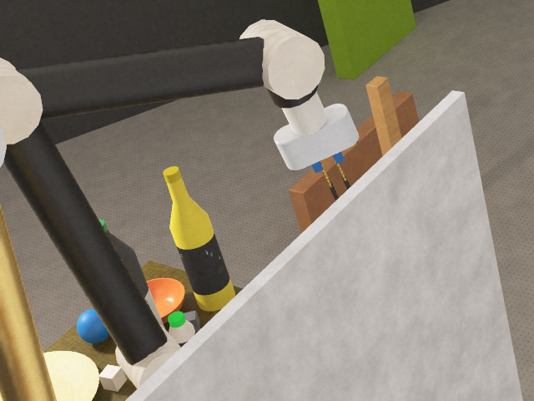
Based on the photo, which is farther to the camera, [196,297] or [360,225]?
[196,297]

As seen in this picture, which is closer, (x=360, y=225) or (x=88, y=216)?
(x=360, y=225)

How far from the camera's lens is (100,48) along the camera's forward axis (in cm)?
454.1

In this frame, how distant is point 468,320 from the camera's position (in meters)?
1.711

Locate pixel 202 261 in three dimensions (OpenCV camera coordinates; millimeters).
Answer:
(-121, 114, 2135)

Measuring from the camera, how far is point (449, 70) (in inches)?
170.28

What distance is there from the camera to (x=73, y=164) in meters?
4.488

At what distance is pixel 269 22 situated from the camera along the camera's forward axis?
1.816 meters

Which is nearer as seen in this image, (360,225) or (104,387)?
(360,225)

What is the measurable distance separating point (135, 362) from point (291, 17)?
9.875 feet

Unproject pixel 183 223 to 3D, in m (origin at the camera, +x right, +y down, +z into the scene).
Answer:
(-0.155, 0.042, 2.099)

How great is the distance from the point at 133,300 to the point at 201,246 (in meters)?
0.316

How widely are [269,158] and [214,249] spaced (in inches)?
78.66

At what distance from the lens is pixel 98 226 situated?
1762 millimetres

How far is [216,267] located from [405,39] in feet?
8.839

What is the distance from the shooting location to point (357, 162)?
139.78 inches

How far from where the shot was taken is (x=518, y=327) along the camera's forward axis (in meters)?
3.022

